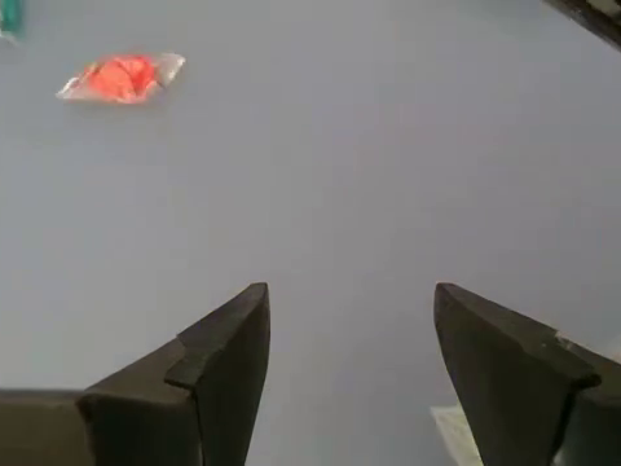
The gripper needs to line up with the candy at column 123, row 78; what side-to-side move does that take in centimeters? Just the number. Count right as positive. -12.5
Tell me the up/down offset of the candy at column 123, row 78 relative to the end effector's line of sight in the wrist image. Give it in centimeters. Just the number. Positive means up. 6.0
How far ahead along the tool axis is the candy at column 123, row 78 from the TCP in centimeters? Just the number. 16.8
